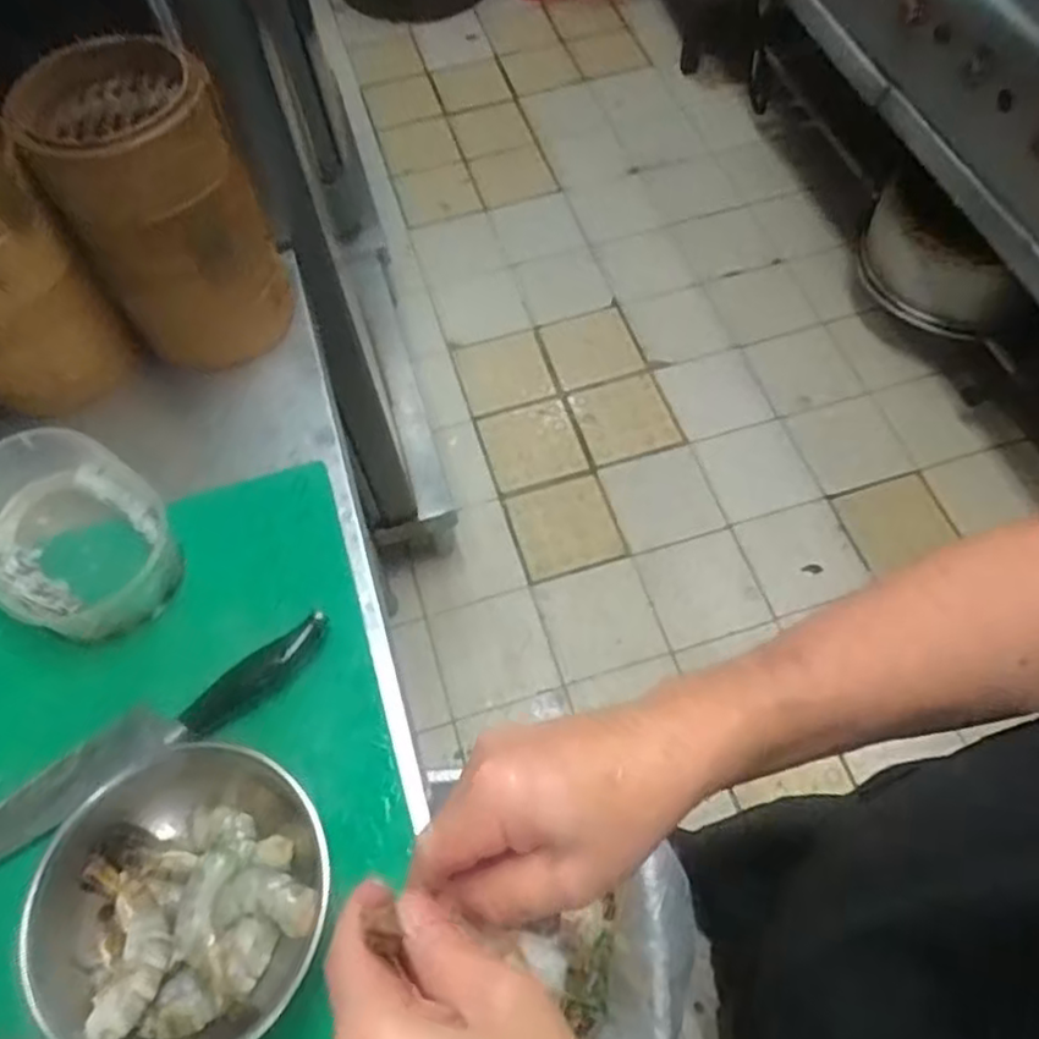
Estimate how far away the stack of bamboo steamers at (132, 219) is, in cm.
70.0
